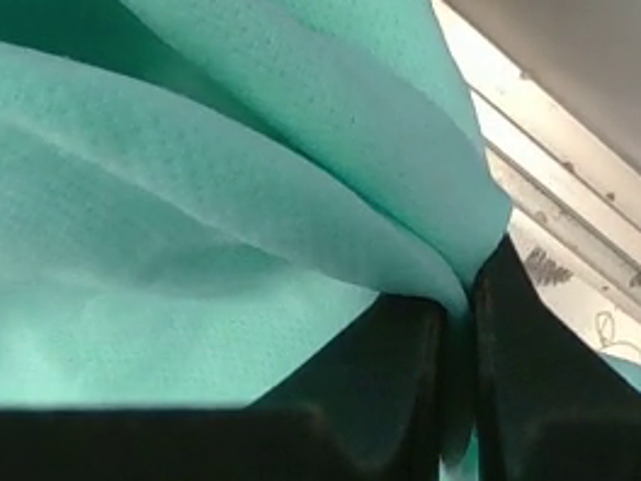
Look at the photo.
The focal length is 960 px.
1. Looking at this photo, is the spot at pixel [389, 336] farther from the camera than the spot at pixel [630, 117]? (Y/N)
N
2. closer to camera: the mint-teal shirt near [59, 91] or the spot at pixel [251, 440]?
spot at pixel [251, 440]
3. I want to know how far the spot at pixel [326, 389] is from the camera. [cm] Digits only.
9
